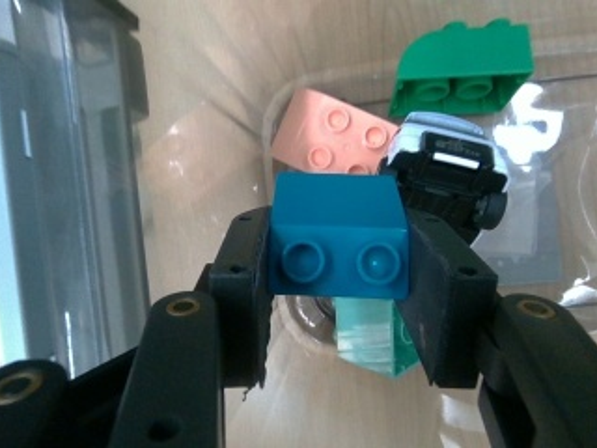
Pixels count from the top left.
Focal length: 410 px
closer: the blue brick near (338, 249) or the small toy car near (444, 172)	The blue brick.
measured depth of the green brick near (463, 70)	0.147 m.
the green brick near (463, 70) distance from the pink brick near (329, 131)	0.053 m.
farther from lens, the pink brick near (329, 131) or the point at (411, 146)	The pink brick near (329, 131).
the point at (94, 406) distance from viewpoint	0.063 m.
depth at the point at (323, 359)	0.192 m.
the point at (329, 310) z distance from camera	0.190 m.
